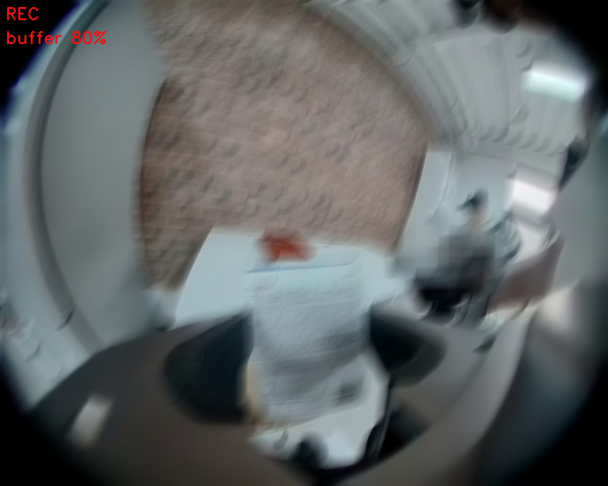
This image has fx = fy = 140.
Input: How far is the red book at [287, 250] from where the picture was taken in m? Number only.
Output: 0.567
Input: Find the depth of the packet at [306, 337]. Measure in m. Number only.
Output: 0.082
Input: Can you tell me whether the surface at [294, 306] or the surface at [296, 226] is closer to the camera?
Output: surface at [294, 306]
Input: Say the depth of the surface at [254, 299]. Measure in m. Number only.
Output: 0.084
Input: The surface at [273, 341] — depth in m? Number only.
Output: 0.080
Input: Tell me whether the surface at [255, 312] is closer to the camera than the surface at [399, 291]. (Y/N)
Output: Y
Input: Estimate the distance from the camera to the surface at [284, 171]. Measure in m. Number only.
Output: 0.744
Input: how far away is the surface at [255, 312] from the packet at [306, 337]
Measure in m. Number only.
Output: 0.036
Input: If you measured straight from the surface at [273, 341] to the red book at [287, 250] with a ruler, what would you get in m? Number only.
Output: 0.490
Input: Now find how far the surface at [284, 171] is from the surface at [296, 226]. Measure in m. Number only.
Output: 0.340
